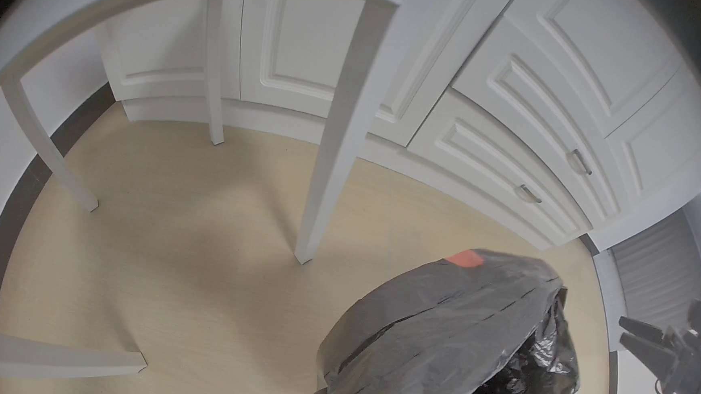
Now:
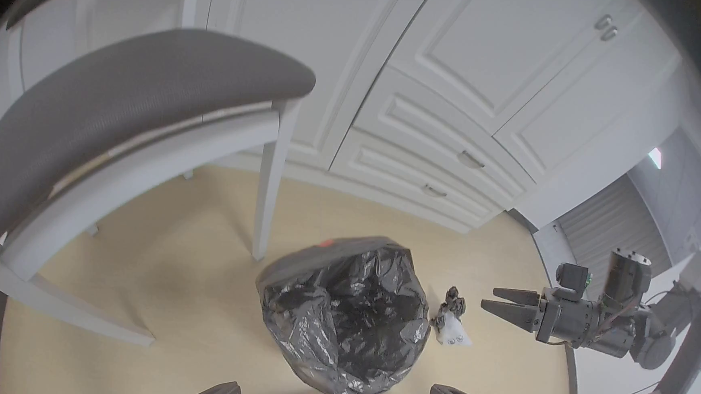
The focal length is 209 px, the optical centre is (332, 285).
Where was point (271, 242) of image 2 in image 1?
[323, 237]
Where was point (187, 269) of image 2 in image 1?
[198, 266]
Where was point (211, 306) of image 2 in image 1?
[227, 327]
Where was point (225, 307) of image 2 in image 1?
[248, 330]
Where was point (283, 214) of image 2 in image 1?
[342, 199]
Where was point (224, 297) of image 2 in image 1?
[247, 314]
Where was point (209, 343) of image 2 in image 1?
[220, 381]
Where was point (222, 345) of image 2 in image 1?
[240, 386]
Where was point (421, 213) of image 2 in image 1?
[504, 220]
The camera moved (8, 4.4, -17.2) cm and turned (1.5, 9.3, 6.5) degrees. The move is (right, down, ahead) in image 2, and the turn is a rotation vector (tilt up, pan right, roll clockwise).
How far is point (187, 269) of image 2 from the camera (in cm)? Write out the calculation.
Match in image 1: (198, 266)
Lens distortion: too large to triangulate
Depth ≈ 44.8 cm
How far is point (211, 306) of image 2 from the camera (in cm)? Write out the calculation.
Match in image 1: (227, 327)
Lens distortion: too large to triangulate
Depth ≈ 44.4 cm
